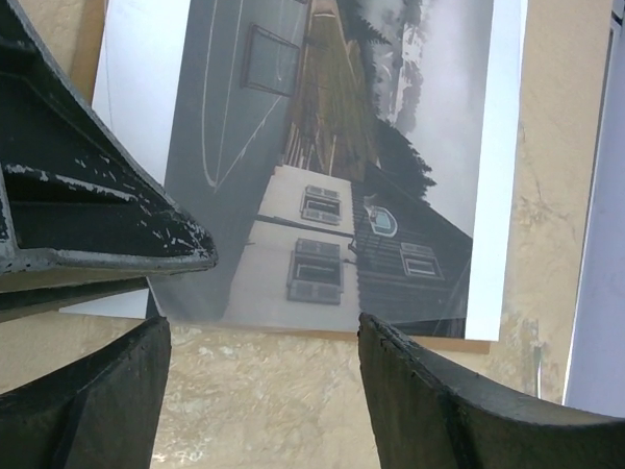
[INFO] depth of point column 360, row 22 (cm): 28.2
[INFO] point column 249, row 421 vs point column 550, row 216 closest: point column 249, row 421
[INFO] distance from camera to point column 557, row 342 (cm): 39.9
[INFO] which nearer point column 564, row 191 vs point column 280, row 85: point column 280, row 85
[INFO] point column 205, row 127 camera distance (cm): 22.3
